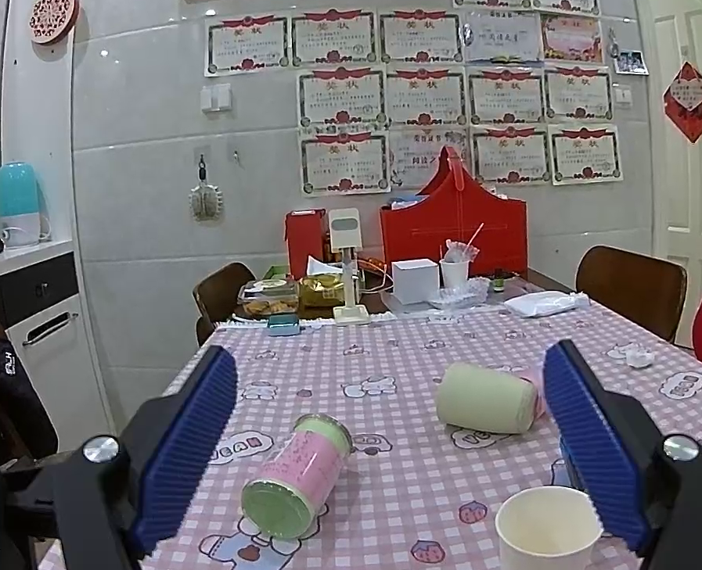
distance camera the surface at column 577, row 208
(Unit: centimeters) 148.5 centimeters
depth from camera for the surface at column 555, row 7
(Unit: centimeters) 133.1 centimeters
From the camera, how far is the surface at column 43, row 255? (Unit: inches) 51.5 inches
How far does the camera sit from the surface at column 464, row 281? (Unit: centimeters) 113.4 centimeters
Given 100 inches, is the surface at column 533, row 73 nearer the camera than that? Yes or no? Yes
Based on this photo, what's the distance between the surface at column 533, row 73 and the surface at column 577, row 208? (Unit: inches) 18.8 inches
